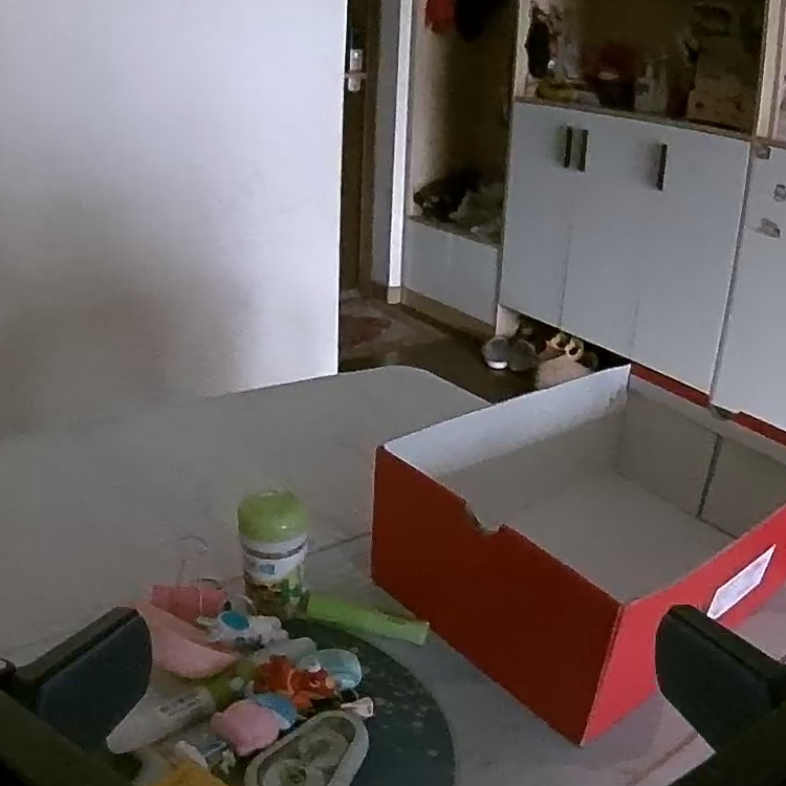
1. To set a cup down right next to the green-lidded jar, which side of the image should it go on, right or left?
left
2. Scanning sideways across the image, starting from which edge, right or left, would the tall red box located at x=666, y=511 turn up sooner?
right
3. Pulling the green-lidded jar to centre it in the picture: is the leading edge its right or left side?
right
